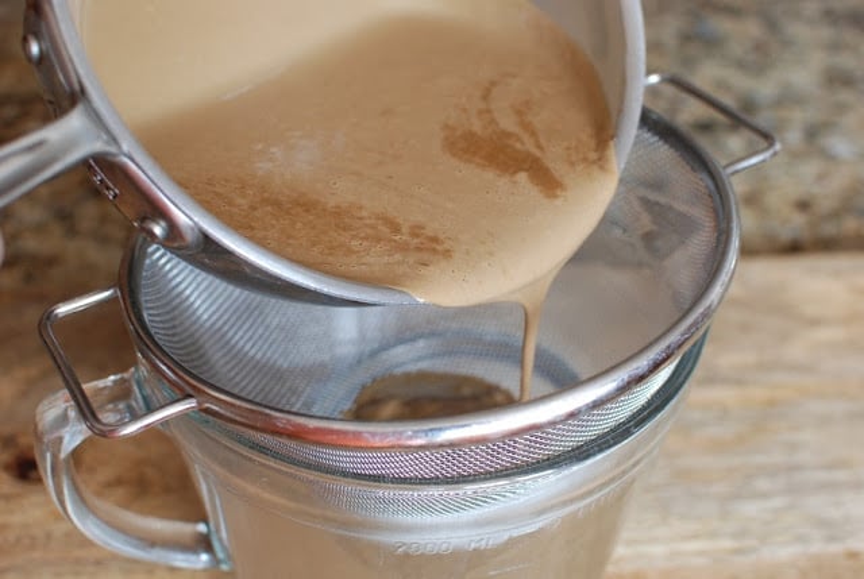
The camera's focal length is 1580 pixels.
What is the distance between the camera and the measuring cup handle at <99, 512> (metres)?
Around 0.504 meters
